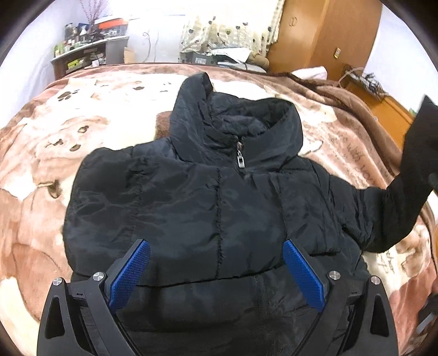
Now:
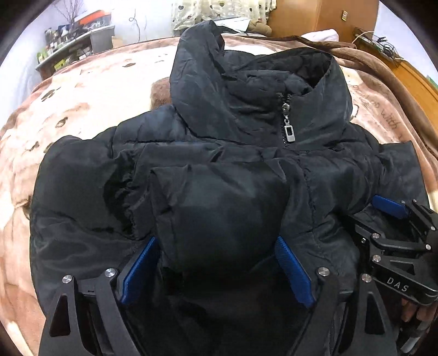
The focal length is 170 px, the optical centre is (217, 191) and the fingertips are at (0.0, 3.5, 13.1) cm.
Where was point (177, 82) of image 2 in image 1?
[174, 123]
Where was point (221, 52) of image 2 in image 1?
[208, 99]
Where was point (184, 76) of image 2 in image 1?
[179, 120]
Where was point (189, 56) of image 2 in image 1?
[184, 104]
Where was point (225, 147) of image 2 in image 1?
[197, 164]
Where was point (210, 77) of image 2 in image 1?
[194, 122]
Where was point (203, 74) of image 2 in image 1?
[191, 120]
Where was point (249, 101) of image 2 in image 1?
[216, 140]
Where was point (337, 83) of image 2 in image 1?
[290, 126]
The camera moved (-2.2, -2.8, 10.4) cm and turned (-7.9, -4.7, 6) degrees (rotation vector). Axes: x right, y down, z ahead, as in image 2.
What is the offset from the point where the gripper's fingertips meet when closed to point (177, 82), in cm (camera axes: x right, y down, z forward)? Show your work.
Match in image 1: (174, 123)
Lens distortion: too large to triangulate
Depth by eye: about 15.8 cm
Right of the camera: about -4.5 cm
Down from the camera: about -12.3 cm
Offset = (right, down, depth) - fingertips = (-4.5, -12.3, 15.8) - (0.0, 3.5, 13.1) = (-4.5, -15.8, 2.7) cm
Is that point where the fingertips would close? no
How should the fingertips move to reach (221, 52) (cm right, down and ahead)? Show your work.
Match in image 1: (208, 99)
Lens distortion: too large to triangulate
Depth by eye: about 17.9 cm
Right of the camera: about 0.6 cm
Down from the camera: about -19.7 cm
Offset = (right, down, depth) - fingertips = (0.6, -19.7, 17.9) - (0.0, 3.5, 13.1) = (0.6, -23.2, 4.8) cm
Is that point where the fingertips would close? no
